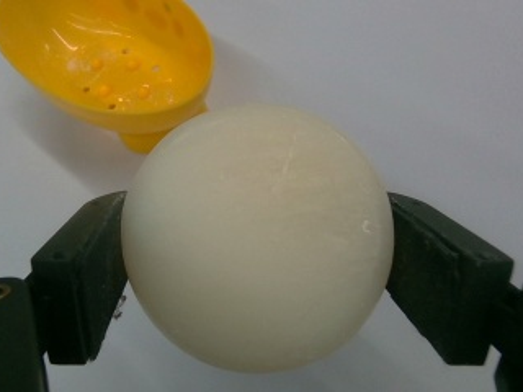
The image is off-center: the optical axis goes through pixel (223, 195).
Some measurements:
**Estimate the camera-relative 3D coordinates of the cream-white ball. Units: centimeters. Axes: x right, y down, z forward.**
(0.8, 0.5, 7.8)

